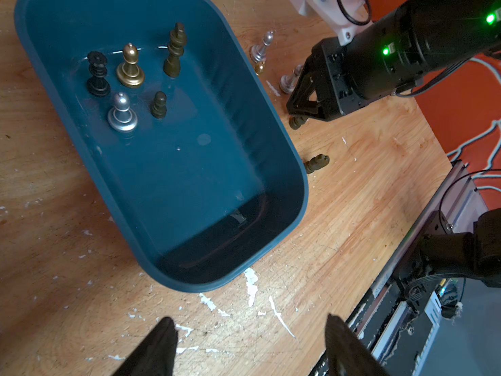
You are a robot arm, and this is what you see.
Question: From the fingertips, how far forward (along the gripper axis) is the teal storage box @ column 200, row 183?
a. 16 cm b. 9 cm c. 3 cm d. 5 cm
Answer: a

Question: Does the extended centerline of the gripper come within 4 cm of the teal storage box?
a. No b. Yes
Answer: a

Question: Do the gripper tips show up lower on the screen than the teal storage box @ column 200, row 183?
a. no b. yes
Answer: b

